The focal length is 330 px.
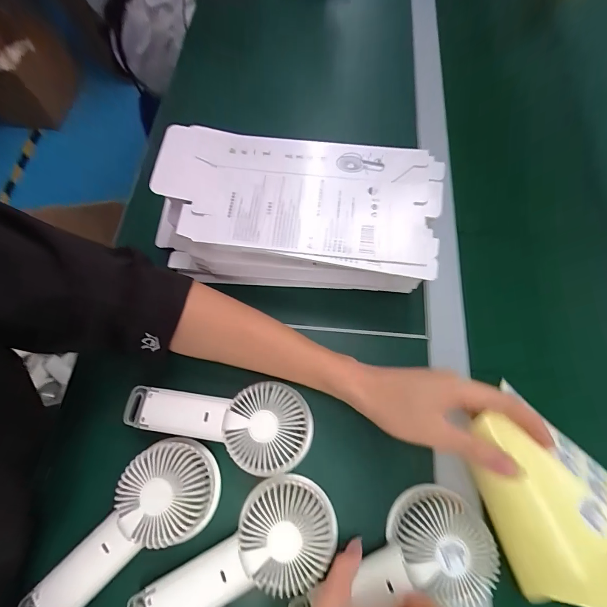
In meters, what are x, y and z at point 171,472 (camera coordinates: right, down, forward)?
(-0.119, 0.152, 0.297)

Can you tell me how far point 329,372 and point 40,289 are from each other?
237mm

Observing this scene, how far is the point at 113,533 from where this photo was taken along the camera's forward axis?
11.26 inches

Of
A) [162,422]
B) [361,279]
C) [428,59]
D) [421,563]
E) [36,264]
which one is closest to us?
[36,264]

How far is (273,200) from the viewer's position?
1.139 ft

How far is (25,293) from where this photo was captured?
237 mm

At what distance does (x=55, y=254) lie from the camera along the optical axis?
10.07 inches

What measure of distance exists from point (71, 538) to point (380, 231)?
1.355 feet

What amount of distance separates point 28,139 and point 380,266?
1870 millimetres

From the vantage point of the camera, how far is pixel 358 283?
377 millimetres

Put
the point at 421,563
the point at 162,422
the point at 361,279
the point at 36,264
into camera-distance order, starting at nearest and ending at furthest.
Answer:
the point at 36,264 < the point at 421,563 < the point at 162,422 < the point at 361,279

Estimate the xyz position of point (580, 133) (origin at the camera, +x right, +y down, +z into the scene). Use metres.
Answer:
(0.409, -0.250, 0.484)

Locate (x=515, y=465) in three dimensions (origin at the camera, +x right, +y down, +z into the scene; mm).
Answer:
(151, 116, 235)

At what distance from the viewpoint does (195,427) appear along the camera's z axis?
319 millimetres

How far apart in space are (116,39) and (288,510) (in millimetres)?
1026

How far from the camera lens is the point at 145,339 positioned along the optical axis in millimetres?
322

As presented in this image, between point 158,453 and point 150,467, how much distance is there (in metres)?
0.01

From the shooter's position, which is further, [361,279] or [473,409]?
[361,279]

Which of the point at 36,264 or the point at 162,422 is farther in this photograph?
the point at 162,422

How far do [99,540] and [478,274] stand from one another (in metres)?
0.72

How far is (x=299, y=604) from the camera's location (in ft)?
0.91

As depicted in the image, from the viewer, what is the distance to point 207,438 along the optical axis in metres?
0.32

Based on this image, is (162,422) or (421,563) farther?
(162,422)
